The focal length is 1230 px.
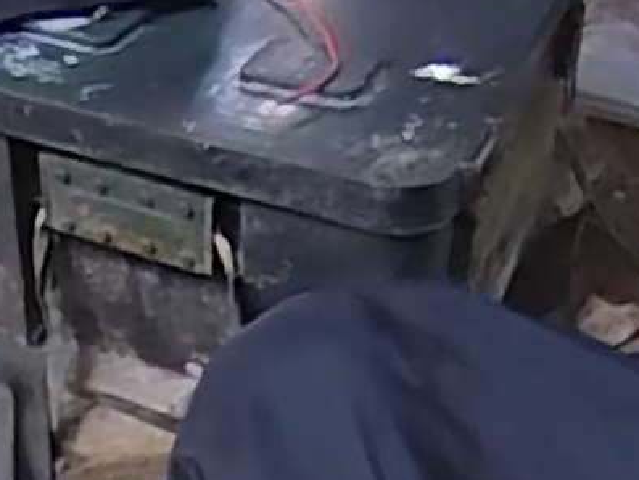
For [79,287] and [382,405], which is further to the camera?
[79,287]

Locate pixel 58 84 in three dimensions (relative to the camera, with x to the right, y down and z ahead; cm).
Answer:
(-14.7, -8.8, 68.3)

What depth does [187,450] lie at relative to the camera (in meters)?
0.47

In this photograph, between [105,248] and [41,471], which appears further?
[105,248]

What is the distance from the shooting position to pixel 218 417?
0.47 meters

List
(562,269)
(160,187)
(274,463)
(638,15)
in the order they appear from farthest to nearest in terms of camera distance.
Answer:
1. (638,15)
2. (562,269)
3. (160,187)
4. (274,463)

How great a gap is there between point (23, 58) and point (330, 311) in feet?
1.00

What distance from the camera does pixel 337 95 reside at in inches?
26.65

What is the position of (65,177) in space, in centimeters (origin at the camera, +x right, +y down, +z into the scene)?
(-14.7, -3.6, 70.0)

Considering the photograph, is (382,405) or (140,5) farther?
(140,5)

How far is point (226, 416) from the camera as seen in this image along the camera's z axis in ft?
1.53

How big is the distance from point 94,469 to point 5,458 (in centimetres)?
26.9

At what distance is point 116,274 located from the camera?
2.483ft

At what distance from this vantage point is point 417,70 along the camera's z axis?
27.80 inches

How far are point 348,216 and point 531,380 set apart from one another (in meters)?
0.19

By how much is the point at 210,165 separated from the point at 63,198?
11.4 cm

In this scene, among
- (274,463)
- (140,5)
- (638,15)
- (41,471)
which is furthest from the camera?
(638,15)

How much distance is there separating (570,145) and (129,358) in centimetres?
46.6

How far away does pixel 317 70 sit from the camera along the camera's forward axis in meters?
0.69

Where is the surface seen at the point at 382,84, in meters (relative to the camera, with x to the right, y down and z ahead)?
(0.035, -0.087, 0.691)

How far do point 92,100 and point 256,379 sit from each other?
0.25 metres

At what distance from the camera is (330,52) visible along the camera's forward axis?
0.71 metres

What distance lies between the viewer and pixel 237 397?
0.47 metres
